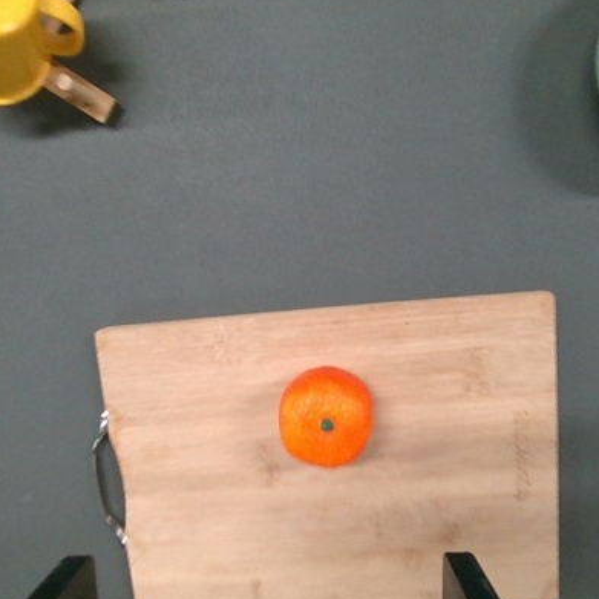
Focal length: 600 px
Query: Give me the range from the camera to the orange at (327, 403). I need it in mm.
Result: 381 mm
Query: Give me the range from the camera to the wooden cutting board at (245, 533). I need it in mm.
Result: 457 mm
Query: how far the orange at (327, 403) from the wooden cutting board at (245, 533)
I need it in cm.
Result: 14.3 cm
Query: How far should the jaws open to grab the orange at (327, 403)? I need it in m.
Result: 0.061 m
